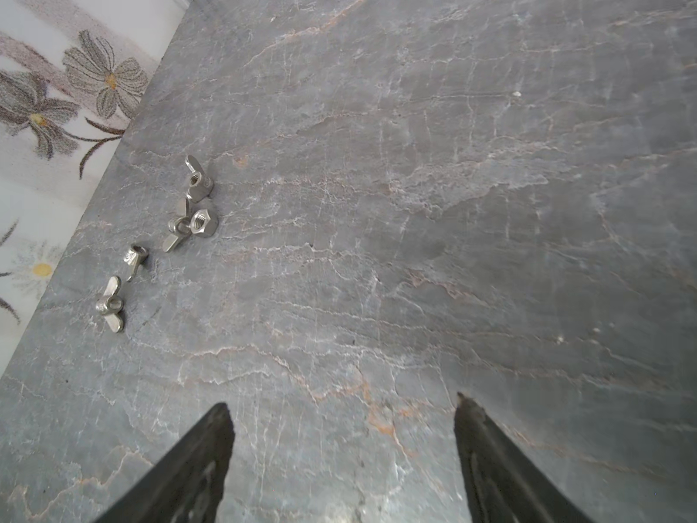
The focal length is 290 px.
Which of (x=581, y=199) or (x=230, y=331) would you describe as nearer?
(x=581, y=199)

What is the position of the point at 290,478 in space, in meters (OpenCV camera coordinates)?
(-0.037, 0.129, 0.191)

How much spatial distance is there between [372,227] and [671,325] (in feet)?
0.515

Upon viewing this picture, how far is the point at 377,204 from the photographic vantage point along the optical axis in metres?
0.217

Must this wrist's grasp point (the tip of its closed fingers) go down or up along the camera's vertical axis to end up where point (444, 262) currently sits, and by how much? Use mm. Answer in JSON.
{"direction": "up", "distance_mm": 47}

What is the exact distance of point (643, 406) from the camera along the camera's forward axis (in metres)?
0.135

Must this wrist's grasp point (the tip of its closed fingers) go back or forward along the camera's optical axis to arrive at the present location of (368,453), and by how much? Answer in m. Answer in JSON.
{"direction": "forward", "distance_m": 0.080}

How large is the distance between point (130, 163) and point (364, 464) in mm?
453

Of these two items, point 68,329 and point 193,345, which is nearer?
point 193,345

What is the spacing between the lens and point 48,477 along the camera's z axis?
0.962 feet

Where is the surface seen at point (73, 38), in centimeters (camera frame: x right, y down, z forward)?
(-38.6, -29.3, 39.5)

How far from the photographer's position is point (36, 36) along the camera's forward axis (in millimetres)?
368

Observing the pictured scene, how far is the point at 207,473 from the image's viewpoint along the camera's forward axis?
0.246ft

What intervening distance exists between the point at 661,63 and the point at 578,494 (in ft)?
0.705

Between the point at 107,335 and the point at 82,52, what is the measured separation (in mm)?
386

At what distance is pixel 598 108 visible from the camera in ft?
0.567

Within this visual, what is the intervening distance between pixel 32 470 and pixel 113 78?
49.0cm

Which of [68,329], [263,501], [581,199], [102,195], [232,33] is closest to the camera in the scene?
[581,199]

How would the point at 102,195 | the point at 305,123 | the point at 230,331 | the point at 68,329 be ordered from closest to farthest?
the point at 230,331, the point at 305,123, the point at 68,329, the point at 102,195

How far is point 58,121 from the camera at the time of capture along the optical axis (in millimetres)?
404

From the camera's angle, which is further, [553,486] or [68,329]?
[68,329]

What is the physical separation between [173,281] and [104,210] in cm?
20.8

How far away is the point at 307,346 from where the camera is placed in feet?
0.690

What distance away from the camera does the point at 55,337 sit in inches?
14.11

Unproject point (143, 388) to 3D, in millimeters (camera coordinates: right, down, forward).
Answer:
(-188, 109, 270)

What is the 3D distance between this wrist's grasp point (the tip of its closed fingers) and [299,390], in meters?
0.118

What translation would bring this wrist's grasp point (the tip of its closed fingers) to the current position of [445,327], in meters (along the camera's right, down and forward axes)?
(0.060, -0.011, 0.080)
